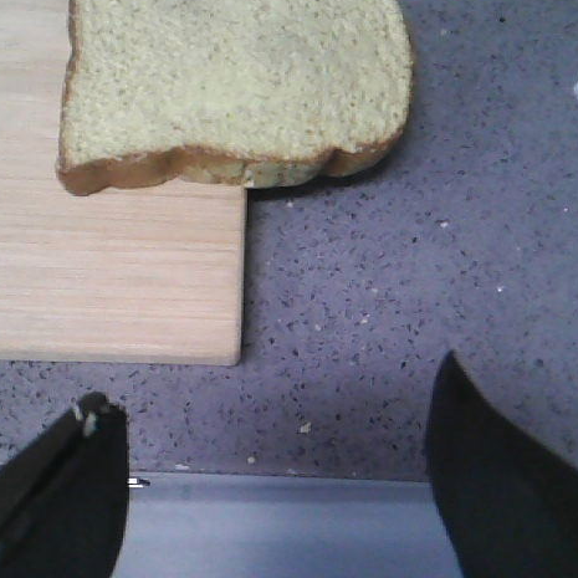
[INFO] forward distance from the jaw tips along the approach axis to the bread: 15.6 cm
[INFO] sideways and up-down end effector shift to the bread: 0.7 cm to the left, 5.3 cm up
